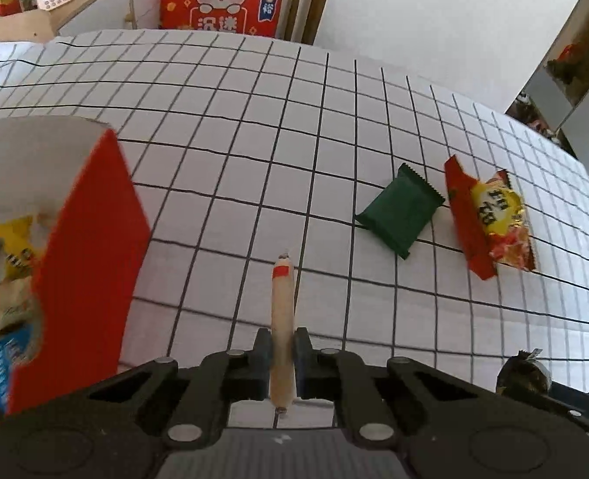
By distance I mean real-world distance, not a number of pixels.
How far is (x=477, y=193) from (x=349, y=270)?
0.12 metres

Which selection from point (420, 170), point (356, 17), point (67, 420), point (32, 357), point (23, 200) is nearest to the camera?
point (67, 420)

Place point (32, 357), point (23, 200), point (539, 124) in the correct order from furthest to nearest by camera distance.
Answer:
point (539, 124), point (23, 200), point (32, 357)

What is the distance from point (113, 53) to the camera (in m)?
0.33

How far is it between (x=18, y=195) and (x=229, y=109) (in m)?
0.21

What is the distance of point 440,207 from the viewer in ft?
0.94

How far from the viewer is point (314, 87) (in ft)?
1.12

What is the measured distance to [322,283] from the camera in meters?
0.23

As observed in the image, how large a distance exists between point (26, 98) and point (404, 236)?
461 millimetres

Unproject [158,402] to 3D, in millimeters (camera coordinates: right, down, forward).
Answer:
(-34, 41, 70)

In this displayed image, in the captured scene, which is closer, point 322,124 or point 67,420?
point 67,420

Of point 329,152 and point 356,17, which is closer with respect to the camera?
point 329,152

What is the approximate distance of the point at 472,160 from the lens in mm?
336

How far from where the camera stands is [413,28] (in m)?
0.83

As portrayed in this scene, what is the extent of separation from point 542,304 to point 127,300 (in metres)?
0.37

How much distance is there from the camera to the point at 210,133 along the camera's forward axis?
0.924ft

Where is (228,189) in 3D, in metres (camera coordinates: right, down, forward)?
(-0.052, -0.040, 0.255)

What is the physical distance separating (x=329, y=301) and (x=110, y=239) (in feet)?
0.49

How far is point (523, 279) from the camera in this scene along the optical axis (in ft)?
0.88

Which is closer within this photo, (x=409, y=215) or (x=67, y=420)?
(x=67, y=420)

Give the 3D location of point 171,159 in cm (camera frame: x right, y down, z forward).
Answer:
(-10.5, -7.0, 26.1)

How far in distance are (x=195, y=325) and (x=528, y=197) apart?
0.40 m

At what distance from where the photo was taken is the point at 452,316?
0.24 meters
